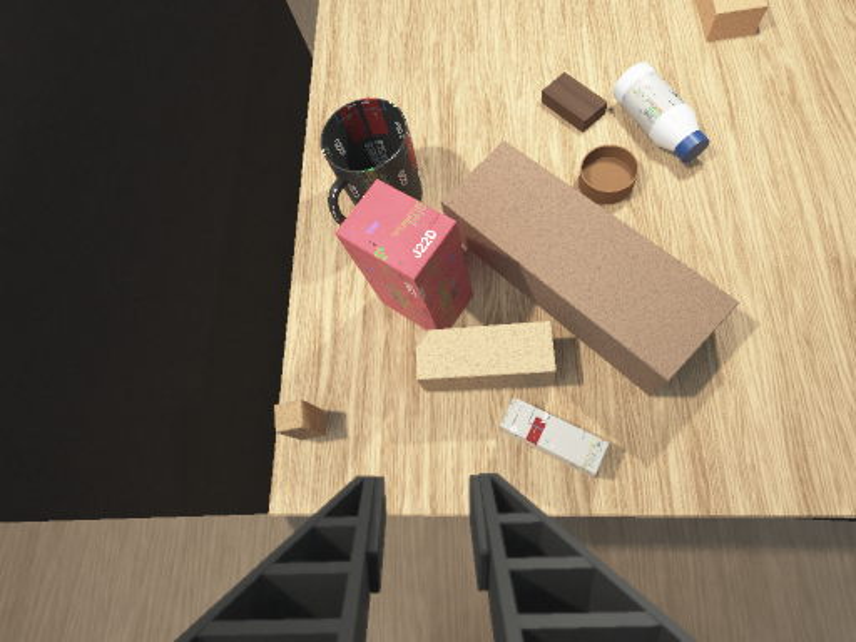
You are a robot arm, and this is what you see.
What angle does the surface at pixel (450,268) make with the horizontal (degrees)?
90
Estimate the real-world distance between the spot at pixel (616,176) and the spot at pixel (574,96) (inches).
4
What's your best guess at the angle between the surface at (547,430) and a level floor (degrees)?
0
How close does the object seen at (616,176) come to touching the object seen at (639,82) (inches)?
1
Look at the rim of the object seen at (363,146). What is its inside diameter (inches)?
3
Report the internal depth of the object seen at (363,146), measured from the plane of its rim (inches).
4
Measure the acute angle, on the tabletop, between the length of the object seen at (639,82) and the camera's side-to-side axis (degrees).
63
